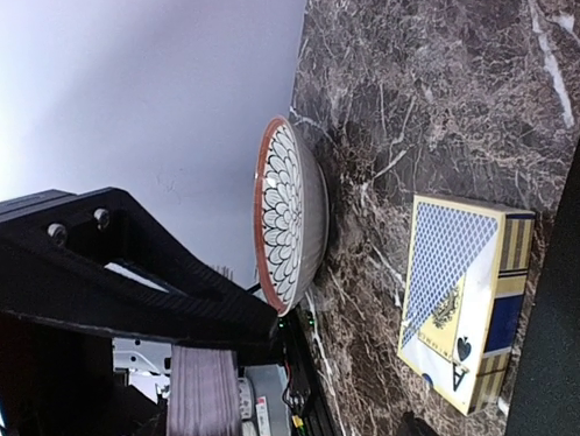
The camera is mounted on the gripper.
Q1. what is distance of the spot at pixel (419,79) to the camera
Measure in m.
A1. It's roughly 0.218 m from the lens.

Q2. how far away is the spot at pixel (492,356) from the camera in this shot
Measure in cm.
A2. Estimated at 14.6 cm.

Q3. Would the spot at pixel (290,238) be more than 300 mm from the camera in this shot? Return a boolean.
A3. true

